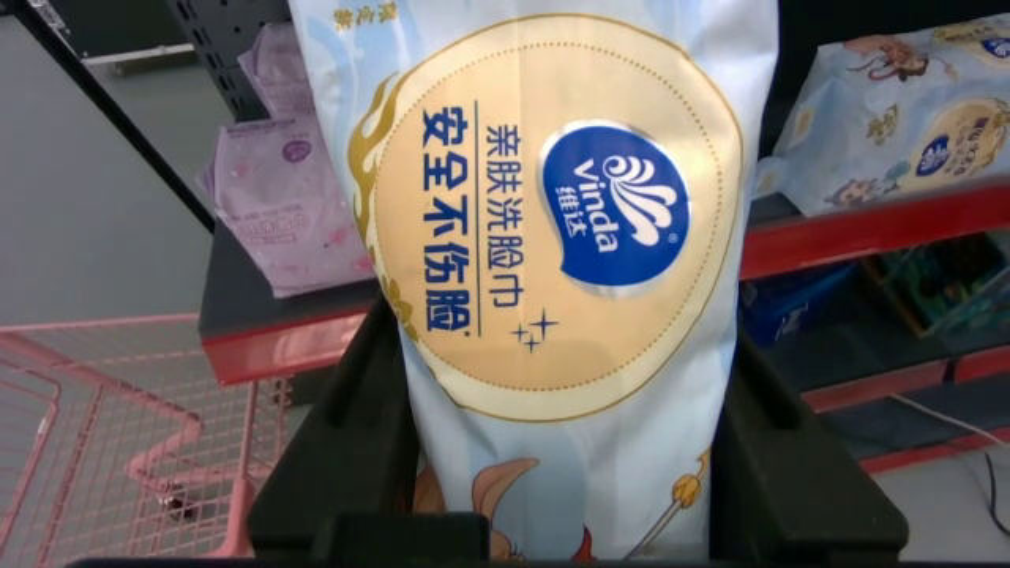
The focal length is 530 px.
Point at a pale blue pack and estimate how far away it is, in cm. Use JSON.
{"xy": [895, 127], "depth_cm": 34.9}
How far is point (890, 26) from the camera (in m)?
0.417
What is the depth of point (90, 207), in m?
1.842
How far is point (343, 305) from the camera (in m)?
0.371
